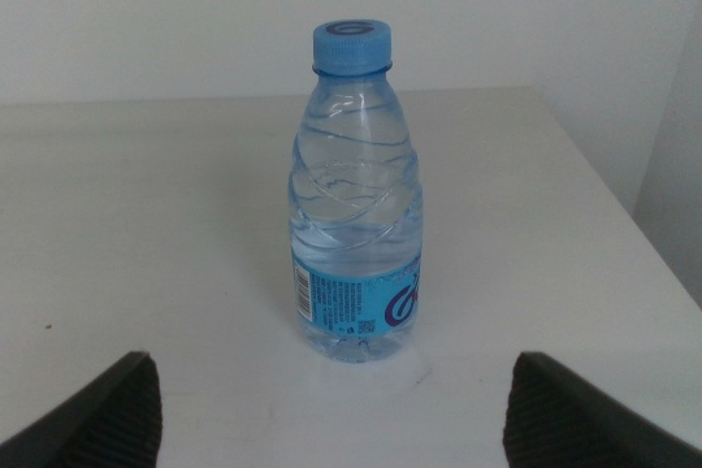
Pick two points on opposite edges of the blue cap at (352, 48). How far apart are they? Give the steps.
Physical size ≈ 3.0 cm
Opposite edges: (313, 48), (390, 48)
Size in pixels = 390 − 313 = 77 px
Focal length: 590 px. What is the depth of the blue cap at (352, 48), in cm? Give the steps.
Depth = focal length × physical size ÷ size in pixels = 590 × 3.0 ÷ 77 = 23.0 cm
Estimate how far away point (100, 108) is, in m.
0.600
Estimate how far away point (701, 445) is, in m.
0.255
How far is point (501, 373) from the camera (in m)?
0.296
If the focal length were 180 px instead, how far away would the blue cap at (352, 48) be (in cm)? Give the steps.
Depth = focal length × physical size ÷ size in pixels = 180 × 3.0 ÷ 77 = 7.0 cm
